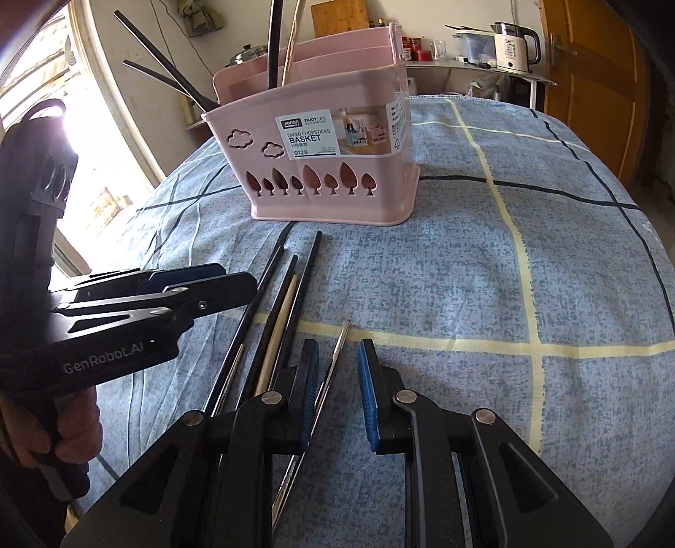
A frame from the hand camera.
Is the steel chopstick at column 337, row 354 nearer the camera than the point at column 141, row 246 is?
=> Yes.
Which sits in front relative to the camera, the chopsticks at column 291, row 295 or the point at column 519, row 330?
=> The point at column 519, row 330.
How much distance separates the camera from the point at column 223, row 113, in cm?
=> About 14.2 centimeters.
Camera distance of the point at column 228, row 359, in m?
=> About 0.141 meters.
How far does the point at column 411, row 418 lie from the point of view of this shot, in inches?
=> About 2.7 inches.
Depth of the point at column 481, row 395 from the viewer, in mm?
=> About 98 millimeters.
